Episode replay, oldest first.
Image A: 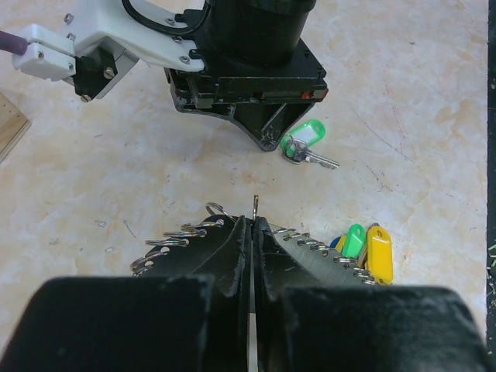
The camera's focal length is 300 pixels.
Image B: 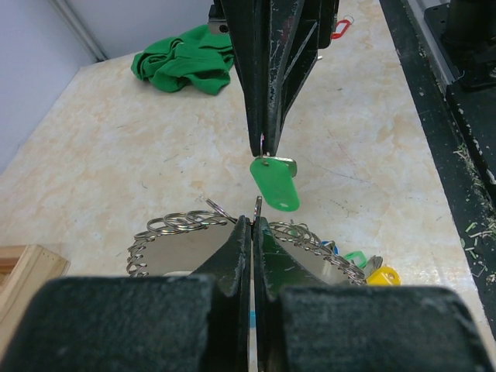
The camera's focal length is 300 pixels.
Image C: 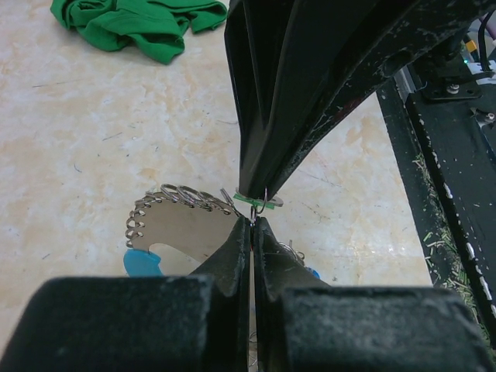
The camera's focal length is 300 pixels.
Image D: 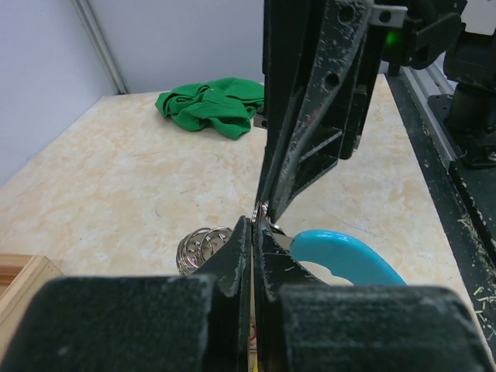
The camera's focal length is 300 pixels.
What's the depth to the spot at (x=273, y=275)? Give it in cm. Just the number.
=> 8.1
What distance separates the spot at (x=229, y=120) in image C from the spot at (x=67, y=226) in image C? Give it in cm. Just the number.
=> 21.4
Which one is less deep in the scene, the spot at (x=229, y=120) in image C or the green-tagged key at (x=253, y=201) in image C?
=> green-tagged key at (x=253, y=201) in image C
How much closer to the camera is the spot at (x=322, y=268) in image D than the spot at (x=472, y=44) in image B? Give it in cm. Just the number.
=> 5.5
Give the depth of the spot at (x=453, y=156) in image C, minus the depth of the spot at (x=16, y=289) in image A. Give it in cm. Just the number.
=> 10.1
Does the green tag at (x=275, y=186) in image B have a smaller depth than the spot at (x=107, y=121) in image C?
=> yep
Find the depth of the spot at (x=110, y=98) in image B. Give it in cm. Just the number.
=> 61.6
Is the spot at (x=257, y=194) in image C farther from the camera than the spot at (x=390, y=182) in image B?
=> nope
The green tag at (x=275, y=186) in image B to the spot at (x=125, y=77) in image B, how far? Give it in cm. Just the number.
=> 62.0
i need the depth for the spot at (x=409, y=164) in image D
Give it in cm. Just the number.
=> 42.5
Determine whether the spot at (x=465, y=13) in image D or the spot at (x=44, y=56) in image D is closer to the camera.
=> spot at (x=465, y=13) in image D
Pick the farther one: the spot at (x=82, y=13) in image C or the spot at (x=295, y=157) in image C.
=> spot at (x=82, y=13) in image C
